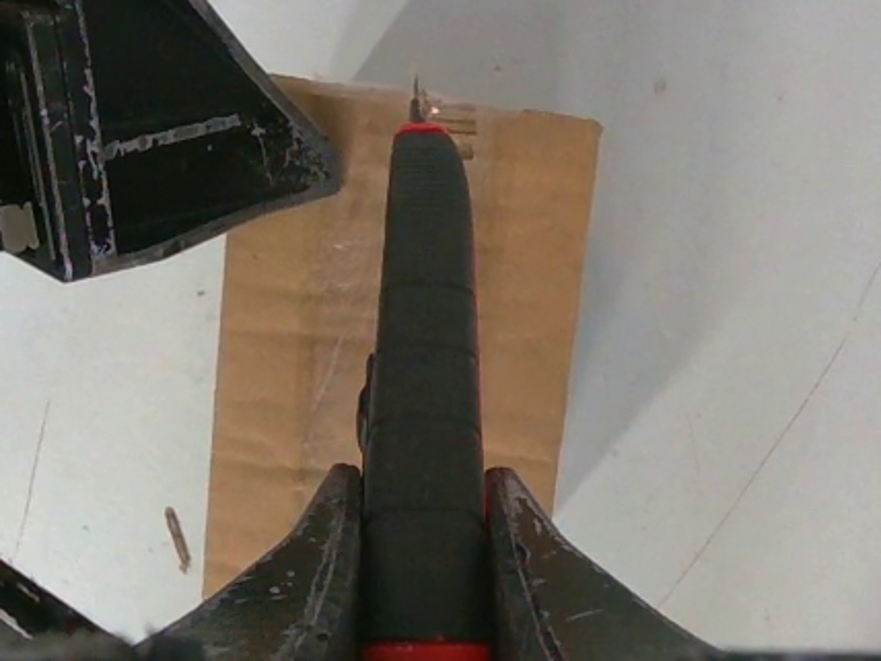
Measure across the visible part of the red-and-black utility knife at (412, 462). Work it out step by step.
Actual size ≈ 1.6 cm
Opposite edges: (364, 464), (481, 461)
Size in pixels = √((481 − 364)² + (464 − 461)²) = 117 px
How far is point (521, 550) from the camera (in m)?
0.11
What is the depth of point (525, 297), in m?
0.24
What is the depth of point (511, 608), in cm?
9.5
